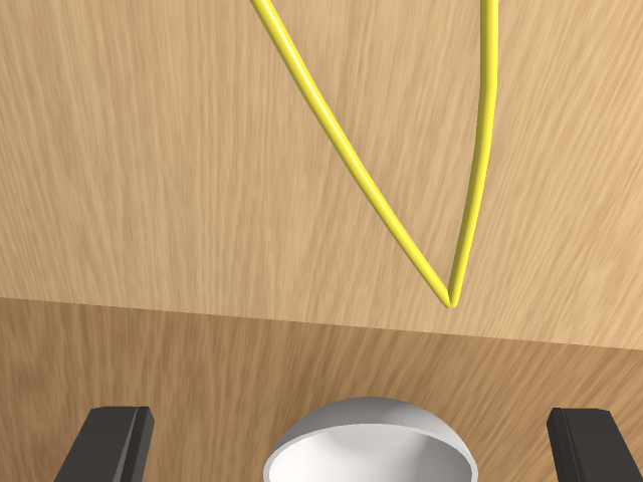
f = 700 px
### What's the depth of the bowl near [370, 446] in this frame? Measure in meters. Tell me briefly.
Estimated at 0.381 meters.

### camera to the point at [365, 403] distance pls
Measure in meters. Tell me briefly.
Maybe 0.328 meters.

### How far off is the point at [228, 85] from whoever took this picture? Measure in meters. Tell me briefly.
Roughly 0.227 meters.

